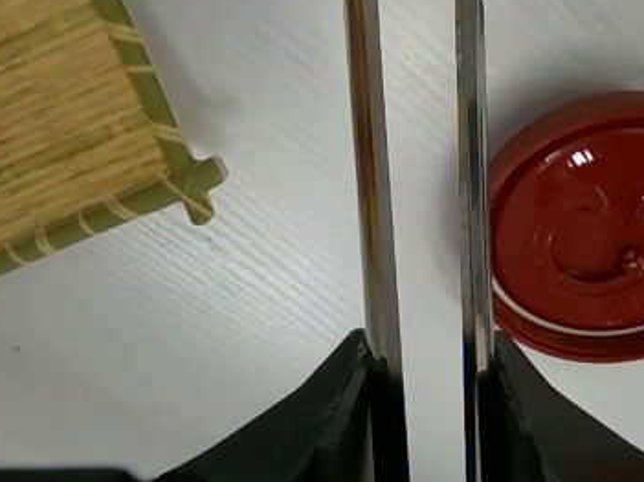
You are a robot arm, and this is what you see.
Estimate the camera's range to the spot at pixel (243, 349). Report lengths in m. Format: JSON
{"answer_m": 0.302}
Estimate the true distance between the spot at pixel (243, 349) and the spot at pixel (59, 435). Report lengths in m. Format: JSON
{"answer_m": 0.085}
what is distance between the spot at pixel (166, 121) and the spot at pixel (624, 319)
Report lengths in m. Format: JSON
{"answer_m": 0.196}
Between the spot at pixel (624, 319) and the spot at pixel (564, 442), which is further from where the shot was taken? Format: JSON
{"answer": "spot at pixel (624, 319)"}
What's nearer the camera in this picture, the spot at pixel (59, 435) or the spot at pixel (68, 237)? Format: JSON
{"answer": "spot at pixel (68, 237)"}
